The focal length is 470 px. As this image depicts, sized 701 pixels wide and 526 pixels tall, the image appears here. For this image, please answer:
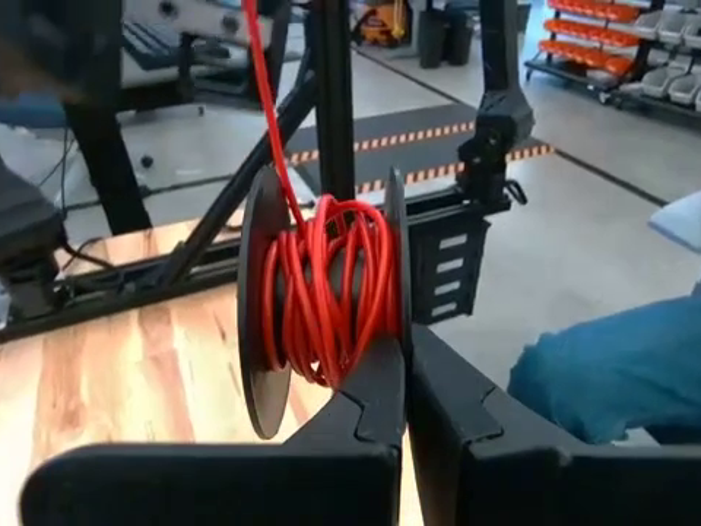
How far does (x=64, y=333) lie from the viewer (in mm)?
542

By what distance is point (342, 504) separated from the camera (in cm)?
3.5

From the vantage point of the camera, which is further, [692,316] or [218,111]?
[218,111]

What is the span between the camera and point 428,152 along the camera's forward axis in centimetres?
269.2

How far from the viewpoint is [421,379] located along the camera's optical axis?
8.1 cm

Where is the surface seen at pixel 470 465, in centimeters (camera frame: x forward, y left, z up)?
(6.0, -1.5, -2.6)

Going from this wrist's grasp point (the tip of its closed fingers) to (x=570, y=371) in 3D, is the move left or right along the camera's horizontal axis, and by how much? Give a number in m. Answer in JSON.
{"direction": "right", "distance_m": 0.277}

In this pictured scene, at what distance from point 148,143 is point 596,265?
266.4 cm

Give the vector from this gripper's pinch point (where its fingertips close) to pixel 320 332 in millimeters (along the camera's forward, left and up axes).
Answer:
(1, 20, 4)

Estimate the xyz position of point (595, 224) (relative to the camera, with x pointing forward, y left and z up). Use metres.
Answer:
(2.048, -1.075, 0.170)

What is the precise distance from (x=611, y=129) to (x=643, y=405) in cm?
285.0

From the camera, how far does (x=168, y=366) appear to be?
500mm

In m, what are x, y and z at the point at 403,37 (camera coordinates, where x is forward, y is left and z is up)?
(4.633, -0.524, 2.212)

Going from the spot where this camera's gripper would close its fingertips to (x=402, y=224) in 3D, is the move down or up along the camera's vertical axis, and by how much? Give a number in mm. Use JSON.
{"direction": "up", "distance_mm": 29}

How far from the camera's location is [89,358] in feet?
1.675

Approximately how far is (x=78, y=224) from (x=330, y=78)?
2.090 m

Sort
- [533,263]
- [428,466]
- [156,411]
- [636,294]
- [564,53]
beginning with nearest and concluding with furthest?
[428,466]
[156,411]
[636,294]
[533,263]
[564,53]

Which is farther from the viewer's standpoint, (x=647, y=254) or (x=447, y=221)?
(x=647, y=254)

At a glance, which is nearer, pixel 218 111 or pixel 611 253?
pixel 611 253

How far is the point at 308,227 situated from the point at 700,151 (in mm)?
3256

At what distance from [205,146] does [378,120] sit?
113.2cm

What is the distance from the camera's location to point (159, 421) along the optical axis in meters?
0.445

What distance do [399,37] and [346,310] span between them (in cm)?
506.7

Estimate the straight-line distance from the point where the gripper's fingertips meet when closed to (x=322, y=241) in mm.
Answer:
33

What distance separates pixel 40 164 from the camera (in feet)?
8.102

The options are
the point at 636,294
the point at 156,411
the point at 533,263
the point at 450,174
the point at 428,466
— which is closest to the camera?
the point at 428,466

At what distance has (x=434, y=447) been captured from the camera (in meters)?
0.076
